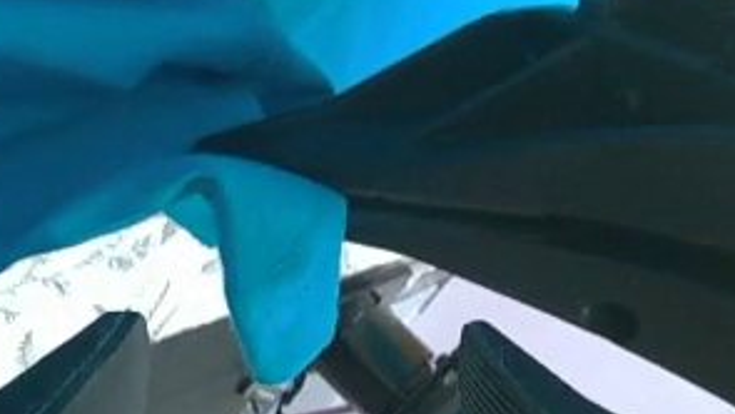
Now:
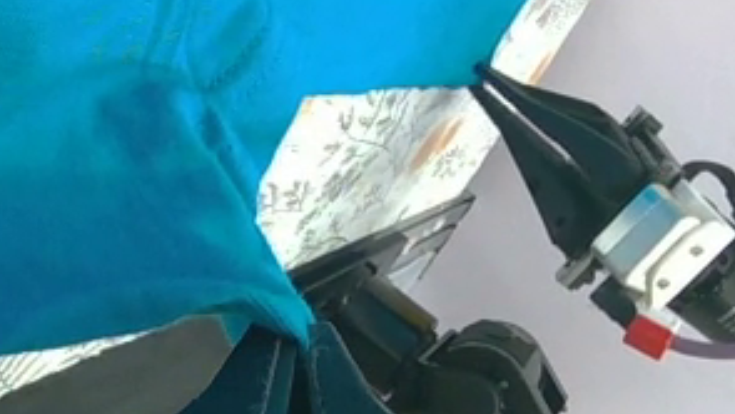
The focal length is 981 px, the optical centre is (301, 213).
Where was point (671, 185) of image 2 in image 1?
hidden
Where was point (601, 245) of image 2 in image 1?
hidden
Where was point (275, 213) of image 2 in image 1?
hidden
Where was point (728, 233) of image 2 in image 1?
hidden
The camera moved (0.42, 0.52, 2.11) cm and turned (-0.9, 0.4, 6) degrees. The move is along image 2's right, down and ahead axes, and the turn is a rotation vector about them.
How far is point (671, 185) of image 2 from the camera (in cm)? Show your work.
Match in image 1: hidden, so can't triangulate
Estimated depth ≈ 45.7 cm
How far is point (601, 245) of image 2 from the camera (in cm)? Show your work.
Match in image 1: hidden, so can't triangulate
Estimated depth ≈ 43.0 cm
